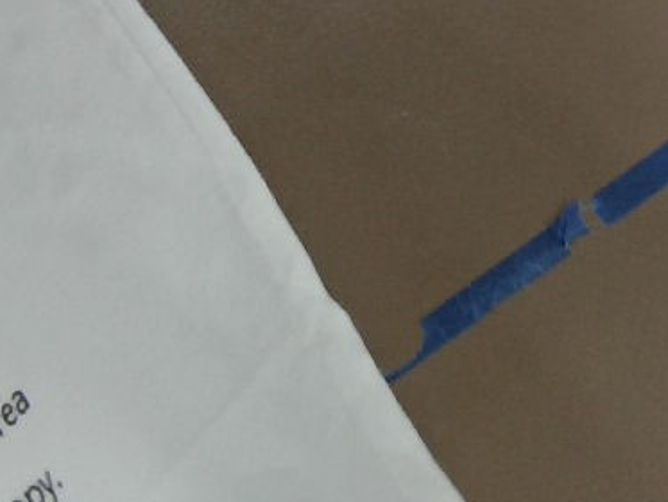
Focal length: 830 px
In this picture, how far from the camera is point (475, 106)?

About 235 mm.

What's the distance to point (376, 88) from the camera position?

About 238 mm.

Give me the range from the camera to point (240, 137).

About 244 mm.

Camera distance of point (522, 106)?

About 233 mm.

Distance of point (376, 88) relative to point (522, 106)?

About 42 mm.

